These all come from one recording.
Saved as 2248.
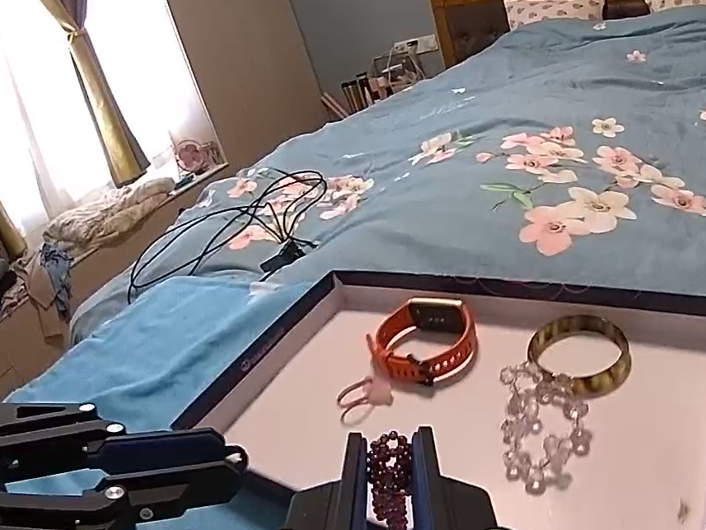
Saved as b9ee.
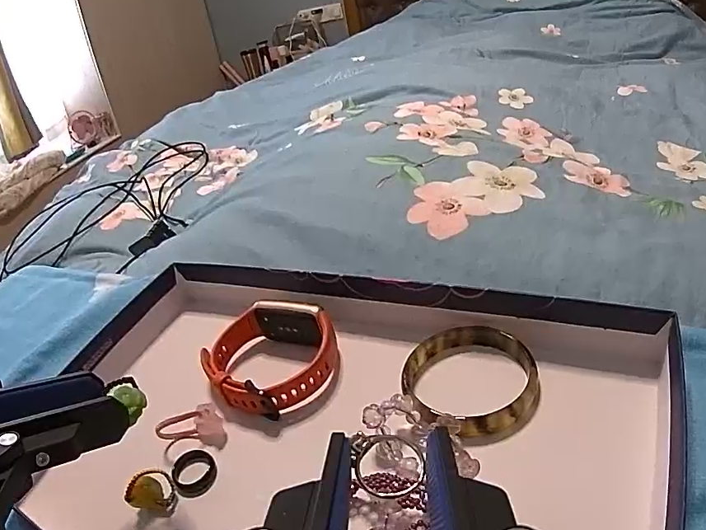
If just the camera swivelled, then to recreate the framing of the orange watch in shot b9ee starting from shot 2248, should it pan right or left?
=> Right
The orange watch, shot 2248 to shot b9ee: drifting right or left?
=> Left
